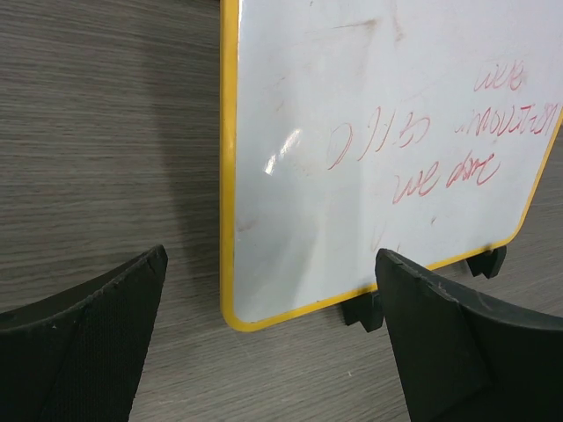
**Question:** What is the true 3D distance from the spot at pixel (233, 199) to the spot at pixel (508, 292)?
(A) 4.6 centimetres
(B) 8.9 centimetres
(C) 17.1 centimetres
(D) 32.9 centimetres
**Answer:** (D) 32.9 centimetres

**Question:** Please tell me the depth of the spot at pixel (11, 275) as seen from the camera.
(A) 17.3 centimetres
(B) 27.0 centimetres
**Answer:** (A) 17.3 centimetres

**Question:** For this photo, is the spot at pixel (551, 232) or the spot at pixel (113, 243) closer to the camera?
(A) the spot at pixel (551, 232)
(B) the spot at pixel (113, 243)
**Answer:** (B) the spot at pixel (113, 243)

